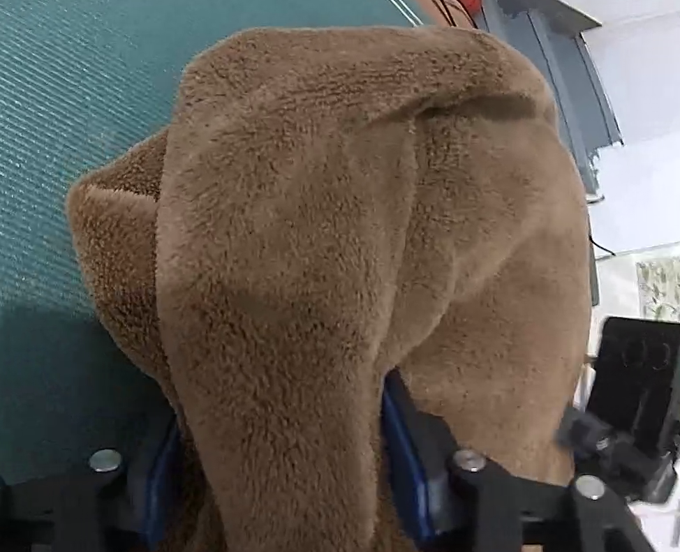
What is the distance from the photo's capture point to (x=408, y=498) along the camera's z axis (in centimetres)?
8.1

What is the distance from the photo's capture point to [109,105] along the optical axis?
0.115 metres

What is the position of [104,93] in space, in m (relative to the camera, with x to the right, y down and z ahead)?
(-0.074, -0.059, 0.114)

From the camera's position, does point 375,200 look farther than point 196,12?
No

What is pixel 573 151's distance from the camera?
1.460m

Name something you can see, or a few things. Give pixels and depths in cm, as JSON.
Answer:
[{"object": "brown fleece garment", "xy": [330, 247], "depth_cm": 9.4}]

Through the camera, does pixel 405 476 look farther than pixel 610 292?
No

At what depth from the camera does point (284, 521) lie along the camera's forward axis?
0.078 meters

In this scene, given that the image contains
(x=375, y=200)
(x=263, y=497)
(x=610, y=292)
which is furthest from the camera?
(x=610, y=292)

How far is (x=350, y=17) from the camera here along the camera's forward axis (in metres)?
0.240

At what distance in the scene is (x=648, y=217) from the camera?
4.501 feet

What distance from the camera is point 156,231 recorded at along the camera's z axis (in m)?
0.093

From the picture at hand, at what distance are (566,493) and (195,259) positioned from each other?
95 mm

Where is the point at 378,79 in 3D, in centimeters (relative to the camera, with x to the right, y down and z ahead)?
(1.1, -5.1, 10.4)

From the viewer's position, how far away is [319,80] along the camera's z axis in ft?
0.335

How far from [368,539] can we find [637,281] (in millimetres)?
1700

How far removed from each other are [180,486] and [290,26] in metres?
0.206

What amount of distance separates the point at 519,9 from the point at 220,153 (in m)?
2.258
